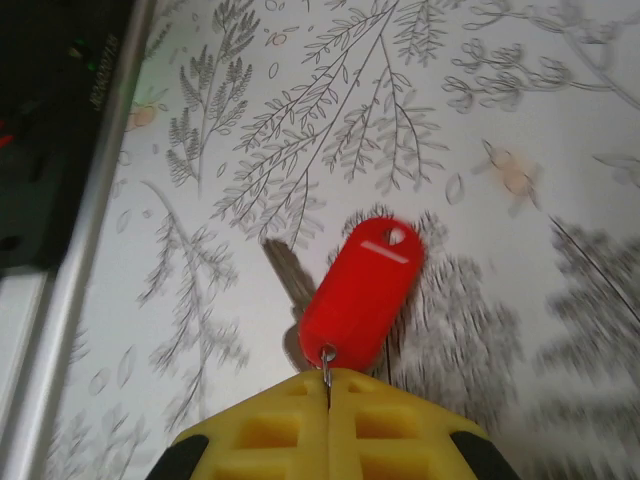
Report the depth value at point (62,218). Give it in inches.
6.2 in
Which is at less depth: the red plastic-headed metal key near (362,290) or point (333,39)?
the red plastic-headed metal key near (362,290)
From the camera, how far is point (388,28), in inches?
5.9 in
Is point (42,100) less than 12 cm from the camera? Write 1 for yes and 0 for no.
0
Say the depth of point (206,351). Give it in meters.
0.123 m
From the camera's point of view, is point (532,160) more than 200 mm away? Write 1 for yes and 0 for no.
0
